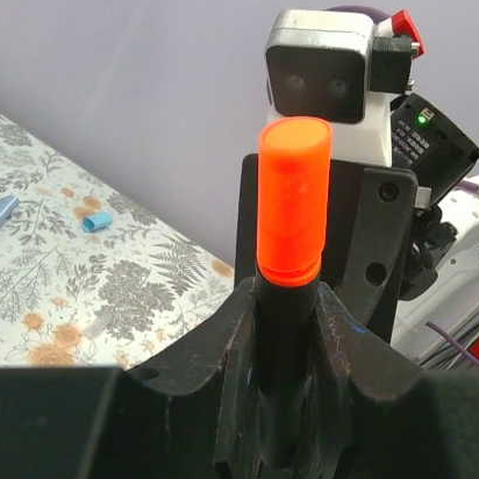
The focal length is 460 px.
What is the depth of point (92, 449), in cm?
3.0
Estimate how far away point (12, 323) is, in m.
0.476
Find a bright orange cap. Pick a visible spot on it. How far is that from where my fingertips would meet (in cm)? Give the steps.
Where the fingertips would meet: pixel (285, 289), depth: about 14.9 cm
Bright orange cap: pixel (294, 143), depth: about 9.5 cm
Ahead = object depth - fingertip depth = 9.5 - 14.9 = -5.4 cm
Right of the fingertips: about 0.2 cm
Down from the fingertips: about -3.7 cm
Total distance = sqrt(ahead^2 + right^2 + down^2) = sqrt((-5.4)^2 + 0.2^2 + (-3.7)^2) = 6.5 cm
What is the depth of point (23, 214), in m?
0.611
